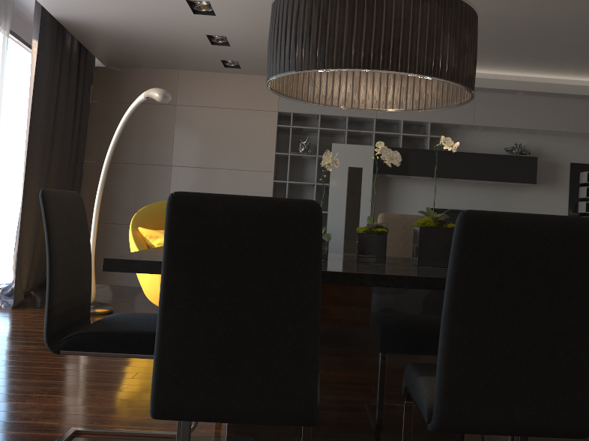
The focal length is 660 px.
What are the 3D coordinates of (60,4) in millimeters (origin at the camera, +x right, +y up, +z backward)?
(-1875, 1744, -5392)

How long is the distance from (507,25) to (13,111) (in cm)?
479

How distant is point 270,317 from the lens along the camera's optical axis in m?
1.63

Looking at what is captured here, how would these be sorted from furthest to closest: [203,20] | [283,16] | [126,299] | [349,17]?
[126,299]
[203,20]
[283,16]
[349,17]

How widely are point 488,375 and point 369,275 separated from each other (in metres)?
0.52

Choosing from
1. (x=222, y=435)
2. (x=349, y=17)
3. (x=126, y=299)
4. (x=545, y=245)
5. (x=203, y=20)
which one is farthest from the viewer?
(x=126, y=299)

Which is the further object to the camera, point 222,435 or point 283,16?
point 222,435

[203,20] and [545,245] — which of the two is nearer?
[545,245]

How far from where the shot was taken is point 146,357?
92.7 inches

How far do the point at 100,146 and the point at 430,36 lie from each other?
621cm

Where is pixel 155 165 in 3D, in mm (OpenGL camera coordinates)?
(-1573, 626, -7626)

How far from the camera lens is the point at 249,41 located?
6081 millimetres

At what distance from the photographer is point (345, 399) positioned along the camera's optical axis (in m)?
2.49

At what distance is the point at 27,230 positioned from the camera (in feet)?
19.6

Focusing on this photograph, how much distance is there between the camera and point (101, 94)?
7.75 metres

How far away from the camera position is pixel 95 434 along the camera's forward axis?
2.74m

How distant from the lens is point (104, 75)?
7752 mm

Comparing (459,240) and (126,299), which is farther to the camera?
(126,299)

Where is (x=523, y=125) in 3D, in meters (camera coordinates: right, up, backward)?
(2.67, 1.11, -7.48)

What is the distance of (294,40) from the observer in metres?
2.25

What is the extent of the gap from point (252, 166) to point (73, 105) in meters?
1.98

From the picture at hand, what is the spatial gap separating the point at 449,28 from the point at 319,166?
18.8 ft

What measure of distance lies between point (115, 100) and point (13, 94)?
1.28 m
